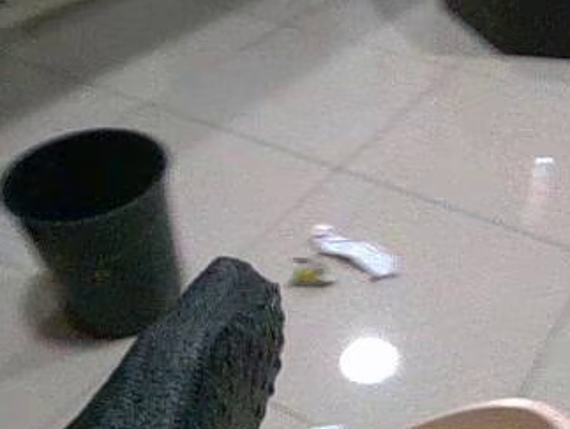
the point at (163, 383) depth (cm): 7.0
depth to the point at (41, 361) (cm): 107.8
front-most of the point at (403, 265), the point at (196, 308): point at (196, 308)
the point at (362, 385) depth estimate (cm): 97.8
